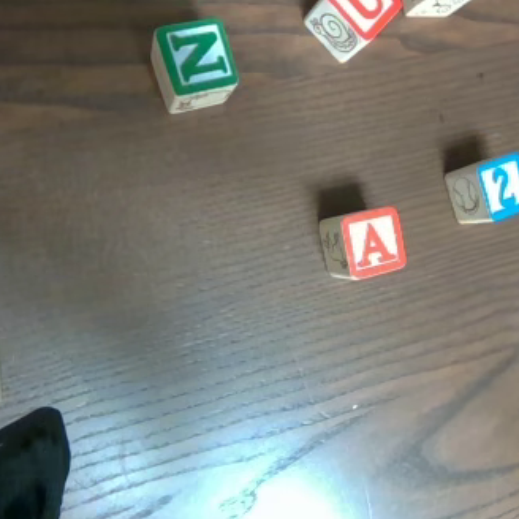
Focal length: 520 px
[request] The gripper tips — how far from the green-printed cube located at (x=445, y=0)?
A. 25.0 centimetres B. 15.2 centimetres
[reply] A
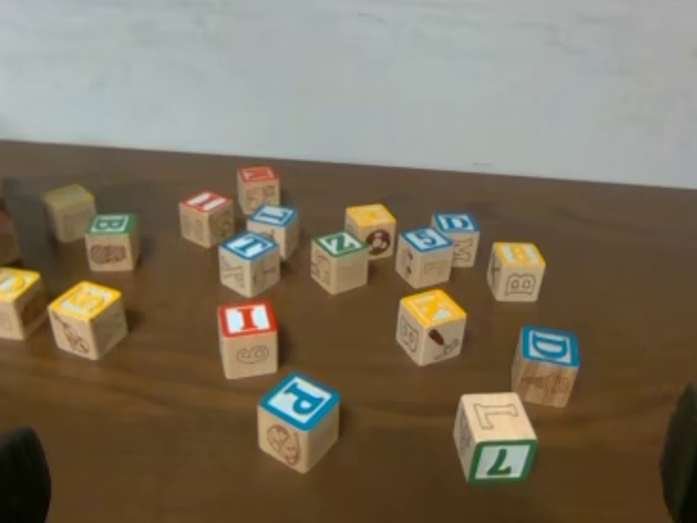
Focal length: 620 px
[request] The gripper tips — how far from the cube located at (x=302, y=406)?
A. 40.9 centimetres B. 83.4 centimetres C. 20.1 centimetres D. 9.9 centimetres
[reply] C
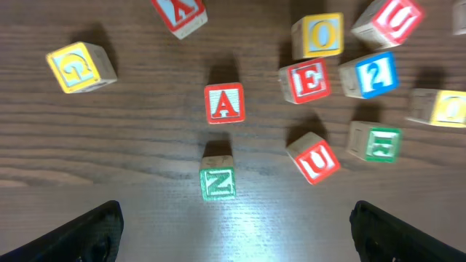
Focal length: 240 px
[request] The gripper tips — how far from the red-printed cube located at (x=226, y=111)?
A. 10.3 centimetres B. 4.9 centimetres C. 3.4 centimetres D. 7.1 centimetres
[reply] A
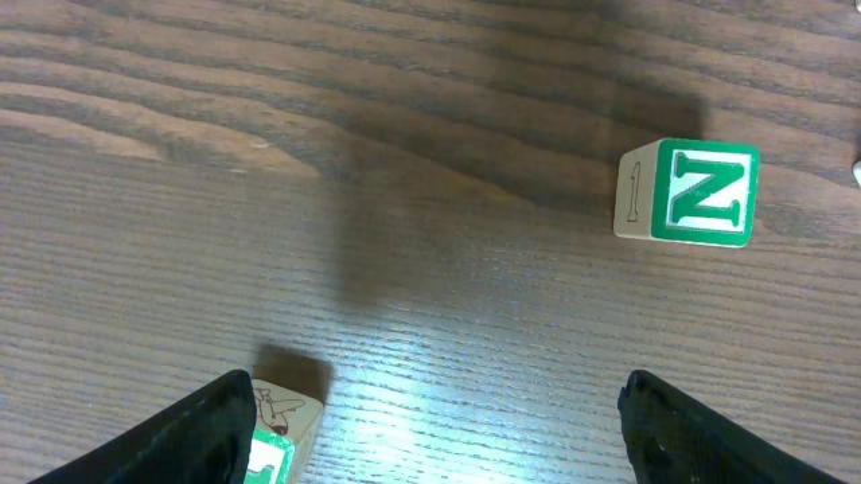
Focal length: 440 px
[request] The gripper tips — how far from the cube located at (x=689, y=180)?
A. 21.3 centimetres B. 32.0 centimetres C. 14.2 centimetres D. 9.5 centimetres
[reply] D
